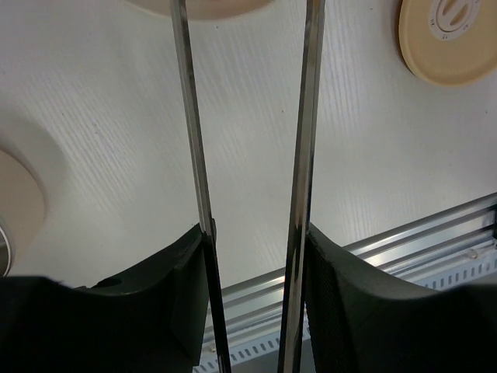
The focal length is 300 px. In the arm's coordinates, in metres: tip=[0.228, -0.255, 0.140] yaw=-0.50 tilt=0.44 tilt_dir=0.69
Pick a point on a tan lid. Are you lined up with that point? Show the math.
Tan lid: at (447, 36)
Spot straight below the gripper: (230, 142)
Offset right in the image ≈ 0.176 m
Offset up in the image ≈ 0.081 m
Image right, in the arm's axes = (cos(yaw), sin(yaw)) = (cos(-0.50), sin(-0.50)) = (0.878, -0.479)
Image up, in the arm's axes = (-sin(yaw), cos(yaw)) = (0.479, 0.878)
Move = offset right × image right + offset up × image up = 0.176 × (0.878, -0.479) + 0.081 × (0.479, 0.878) = (0.193, -0.013) m
New position = tip + move = (0.228, -0.255) + (0.193, -0.013) = (0.421, -0.268) m
Length of the move = √(0.193² + (-0.013)²) = 0.193 m
Lined up (within 0.02 m)? 0.193 ≥ 0.02, so no
